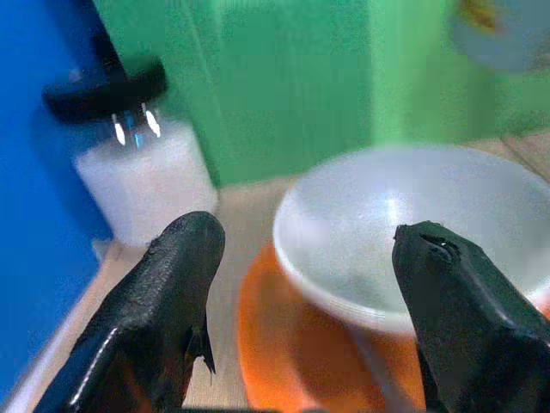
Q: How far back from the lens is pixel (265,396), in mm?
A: 190mm from the camera.
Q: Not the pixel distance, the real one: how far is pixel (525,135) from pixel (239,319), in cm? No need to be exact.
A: My estimate is 36cm.
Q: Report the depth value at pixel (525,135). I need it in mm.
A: I'd estimate 373mm.
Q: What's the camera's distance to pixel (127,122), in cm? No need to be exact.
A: Around 27cm.
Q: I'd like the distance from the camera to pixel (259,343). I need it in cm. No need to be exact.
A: The camera is 21cm from pixel (259,343).
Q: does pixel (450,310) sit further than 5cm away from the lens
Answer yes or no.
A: yes
